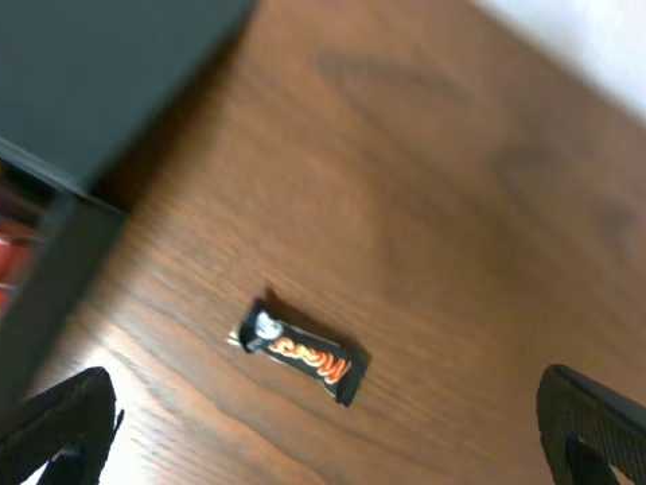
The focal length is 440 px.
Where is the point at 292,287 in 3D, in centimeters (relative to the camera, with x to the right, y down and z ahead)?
(-1.9, 2.9, 28.0)

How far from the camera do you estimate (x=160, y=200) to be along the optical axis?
270 mm

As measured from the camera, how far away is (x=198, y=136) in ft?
0.90

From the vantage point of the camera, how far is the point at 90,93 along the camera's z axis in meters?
0.21

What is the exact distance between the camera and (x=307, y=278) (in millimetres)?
281

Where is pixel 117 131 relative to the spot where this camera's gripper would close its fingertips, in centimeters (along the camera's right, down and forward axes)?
(-9.7, -8.7, 11.1)

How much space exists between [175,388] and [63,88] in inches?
6.99

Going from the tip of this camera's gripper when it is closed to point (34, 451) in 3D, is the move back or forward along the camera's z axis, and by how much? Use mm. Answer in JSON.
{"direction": "back", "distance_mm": 24}

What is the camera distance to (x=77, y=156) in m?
0.19

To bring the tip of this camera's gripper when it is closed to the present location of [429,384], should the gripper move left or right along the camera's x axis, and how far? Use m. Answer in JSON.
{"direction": "right", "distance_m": 0.072}

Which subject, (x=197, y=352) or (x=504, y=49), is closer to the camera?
(x=197, y=352)

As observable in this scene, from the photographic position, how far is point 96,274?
0.26m

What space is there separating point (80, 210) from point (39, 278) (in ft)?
0.12

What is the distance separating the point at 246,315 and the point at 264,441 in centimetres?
8.2

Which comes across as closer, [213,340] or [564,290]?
[213,340]

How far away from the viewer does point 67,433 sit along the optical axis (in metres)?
0.08

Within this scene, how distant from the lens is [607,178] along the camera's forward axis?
1.034 feet

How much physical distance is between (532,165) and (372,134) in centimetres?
11.7

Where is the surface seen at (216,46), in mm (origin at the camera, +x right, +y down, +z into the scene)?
(-65, -118, 262)

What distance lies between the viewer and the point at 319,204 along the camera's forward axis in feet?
0.93

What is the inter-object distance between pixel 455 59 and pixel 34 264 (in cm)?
28.1

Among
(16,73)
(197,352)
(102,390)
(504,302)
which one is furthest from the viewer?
(504,302)

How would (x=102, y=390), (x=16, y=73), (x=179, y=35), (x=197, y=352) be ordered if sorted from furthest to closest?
1. (x=197, y=352)
2. (x=179, y=35)
3. (x=16, y=73)
4. (x=102, y=390)

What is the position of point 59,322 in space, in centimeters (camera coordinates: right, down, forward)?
(-15.4, 4.7, 25.3)

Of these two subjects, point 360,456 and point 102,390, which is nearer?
point 102,390

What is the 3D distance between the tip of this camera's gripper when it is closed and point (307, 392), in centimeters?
19.3

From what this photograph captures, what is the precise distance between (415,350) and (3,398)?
0.783 ft
